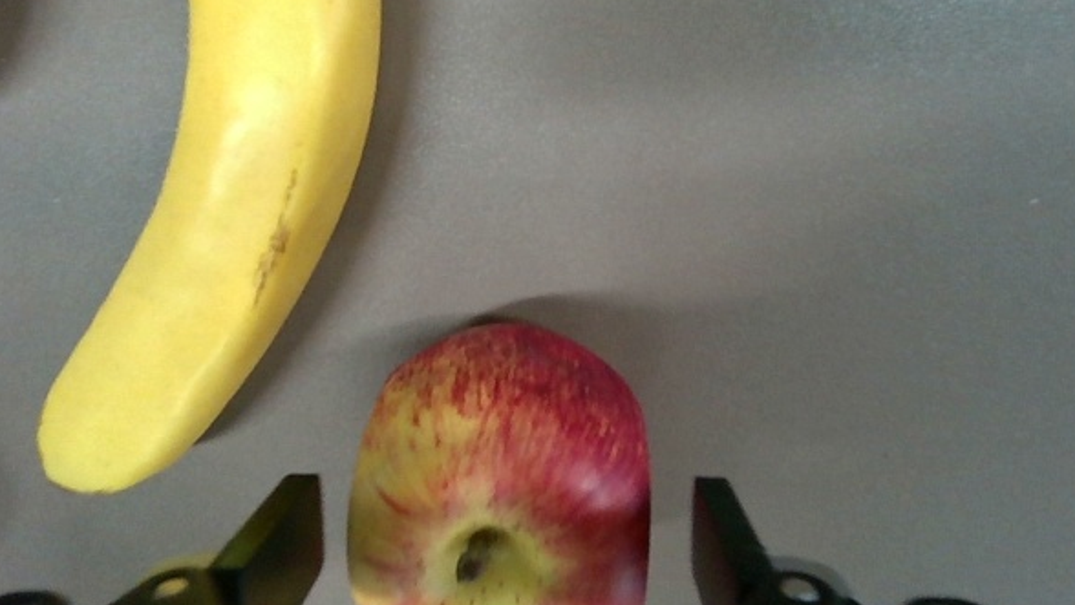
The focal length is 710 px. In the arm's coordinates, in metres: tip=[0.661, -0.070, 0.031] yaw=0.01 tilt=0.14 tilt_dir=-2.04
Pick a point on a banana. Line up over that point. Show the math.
Banana: at (225, 156)
Spot straight below the gripper: (506, 522)
Offset right in the picture ~ -0.055 m
Offset up in the picture ~ 0.086 m
Picture right, in the arm's axes = (cos(yaw), sin(yaw)) = (cos(0.01), sin(0.01)) = (1.000, 0.010)
Picture up, in the arm's axes = (-sin(yaw), cos(yaw)) = (-0.010, 1.000)
Move = offset right * picture right + offset up * picture up = -0.055 * (1.000, 0.010) + 0.086 * (-0.010, 1.000) = (-0.056, 0.085) m
Target = tip + move = (0.661, -0.070) + (-0.056, 0.085) = (0.605, 0.015) m
Distance to move = sqrt((-0.056)**2 + 0.085**2) = 0.102 m
Already lined up (within 0.02 m)? 0.102 >= 0.02, so no
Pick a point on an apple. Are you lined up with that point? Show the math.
Apple: at (501, 512)
Spot straight below the gripper: (506, 522)
Offset right in the picture ~ 0.003 m
Offset up in the picture ~ 0.021 m
Picture right, in the arm's axes = (cos(yaw), sin(yaw)) = (cos(0.01), sin(0.01)) = (1.000, 0.010)
Picture up, in the arm's axes = (-sin(yaw), cos(yaw)) = (-0.010, 1.000)
Move = offset right * picture right + offset up * picture up = 0.003 * (1.000, 0.010) + 0.021 * (-0.010, 1.000) = (0.003, 0.021) m
Target = tip + move = (0.661, -0.070) + (0.003, 0.021) = (0.664, -0.049) m
Distance to move = sqrt(0.003**2 + 0.021**2) = 0.021 m
Lined up (within 0.02 m)? 0.021 >= 0.02, so no
